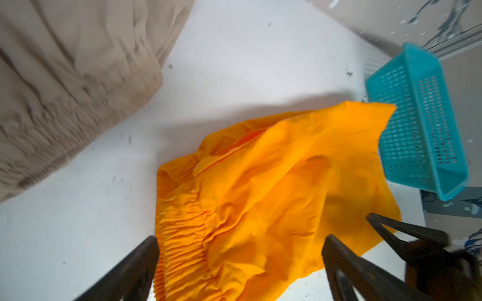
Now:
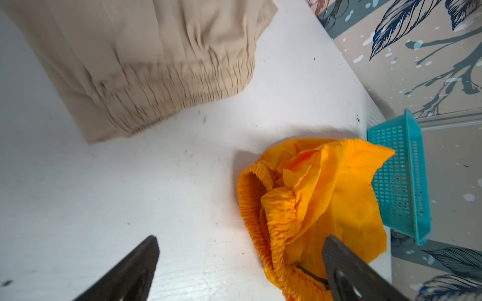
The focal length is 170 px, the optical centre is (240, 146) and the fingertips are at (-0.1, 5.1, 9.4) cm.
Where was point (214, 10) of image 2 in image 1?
[75, 30]
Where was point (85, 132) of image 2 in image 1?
out of view
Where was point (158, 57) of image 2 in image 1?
[26, 103]
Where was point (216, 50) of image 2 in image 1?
[89, 72]
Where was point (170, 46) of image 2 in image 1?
[37, 86]
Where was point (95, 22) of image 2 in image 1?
out of view
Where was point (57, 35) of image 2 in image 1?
out of view
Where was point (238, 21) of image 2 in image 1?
[105, 33]
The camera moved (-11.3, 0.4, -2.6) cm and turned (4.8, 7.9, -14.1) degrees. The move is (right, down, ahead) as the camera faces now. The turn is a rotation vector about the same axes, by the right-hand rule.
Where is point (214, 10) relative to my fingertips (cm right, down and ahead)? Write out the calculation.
Same point in image 1: (75, 30)
Lens distortion: small
Without the rotation = (75, 30) rotated by (-4.8, -7.9, 14.1) degrees = (73, -6)
Shift in x = 73 - 214 = -141 px
Pixels from centre = 73 - 240 = -167 px
Depth = (focal length · move right - pixels from centre · move ahead) / shift = (170 · (-11.3) - (-167) · (-2.6)) / (-141) = (-1921 - 434.2) / (-141) = -2355.2 / (-141) = 16.7 cm
Right of the camera ≈ -2.5 cm
Down from the camera ≈ -12.5 cm
Offset = (right, down, depth) - fingertips = (-2.5, -12.5, 16.7) - (-0.1, 5.1, 9.4) = (-2.4, -17.6, 7.3) cm
Between the fingers? no
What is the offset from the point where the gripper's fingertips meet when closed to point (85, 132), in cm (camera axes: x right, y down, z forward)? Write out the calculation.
Same point in image 1: out of view, so can't triangulate
Depth by eye ≈ 13.9 cm
Right of the camera = (x - centre x) · depth / focal length = (85 - 240) · 13.9 / 170 = -12.7 cm
Down from the camera = (y - centre y) · depth / focal length = (132 - 146) · 13.9 / 170 = -1.1 cm
Offset = (right, down, depth) - fingertips = (-12.7, -1.1, 13.9) - (-0.1, 5.1, 9.4) = (-12.6, -6.2, 4.5) cm
Between the fingers? no
